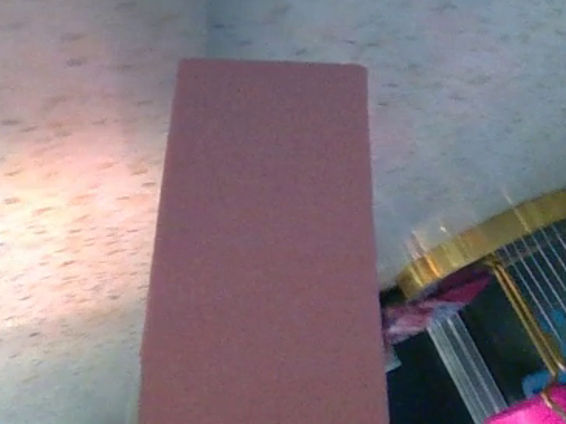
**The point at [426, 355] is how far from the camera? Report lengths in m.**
0.924

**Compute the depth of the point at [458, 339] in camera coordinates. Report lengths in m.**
0.917

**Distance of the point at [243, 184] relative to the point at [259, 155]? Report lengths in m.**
0.005

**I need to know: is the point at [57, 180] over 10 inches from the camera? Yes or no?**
No.

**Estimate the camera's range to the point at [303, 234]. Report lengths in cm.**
7.8

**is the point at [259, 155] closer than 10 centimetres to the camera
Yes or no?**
Yes.

